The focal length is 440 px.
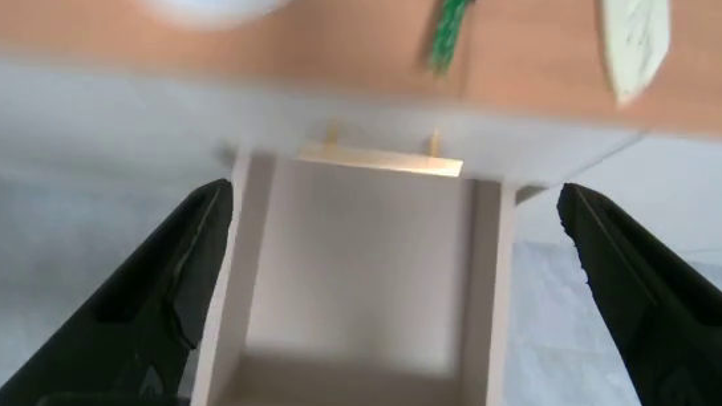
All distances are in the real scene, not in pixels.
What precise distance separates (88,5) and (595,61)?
1.106 ft

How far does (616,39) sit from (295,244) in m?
0.505

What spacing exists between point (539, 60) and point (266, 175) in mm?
452

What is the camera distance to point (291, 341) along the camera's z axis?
64.3 centimetres

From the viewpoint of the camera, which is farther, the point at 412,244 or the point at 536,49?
the point at 412,244

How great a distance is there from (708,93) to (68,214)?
3.880ft

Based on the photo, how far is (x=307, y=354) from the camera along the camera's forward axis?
0.639m

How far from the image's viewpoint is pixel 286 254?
66.9 cm

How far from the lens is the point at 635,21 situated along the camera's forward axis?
0.291 m

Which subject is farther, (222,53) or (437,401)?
(437,401)

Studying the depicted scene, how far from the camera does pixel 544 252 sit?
0.974 meters

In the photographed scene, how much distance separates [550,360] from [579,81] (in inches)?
32.49

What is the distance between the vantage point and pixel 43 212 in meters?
1.023

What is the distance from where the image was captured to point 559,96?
0.279m

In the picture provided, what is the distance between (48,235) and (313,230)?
0.740 m

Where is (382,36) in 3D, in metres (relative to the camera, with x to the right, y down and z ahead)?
(0.014, -0.109, 0.284)

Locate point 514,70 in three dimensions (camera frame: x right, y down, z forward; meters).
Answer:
(0.100, -0.086, 0.281)

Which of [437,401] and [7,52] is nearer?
[7,52]

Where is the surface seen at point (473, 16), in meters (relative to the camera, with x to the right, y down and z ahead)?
(0.075, -0.125, 0.288)

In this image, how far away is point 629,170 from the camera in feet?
1.194

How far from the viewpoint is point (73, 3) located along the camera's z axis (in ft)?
0.937

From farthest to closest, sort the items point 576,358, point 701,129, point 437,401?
point 576,358
point 437,401
point 701,129

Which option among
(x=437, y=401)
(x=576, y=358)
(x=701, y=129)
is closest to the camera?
(x=701, y=129)
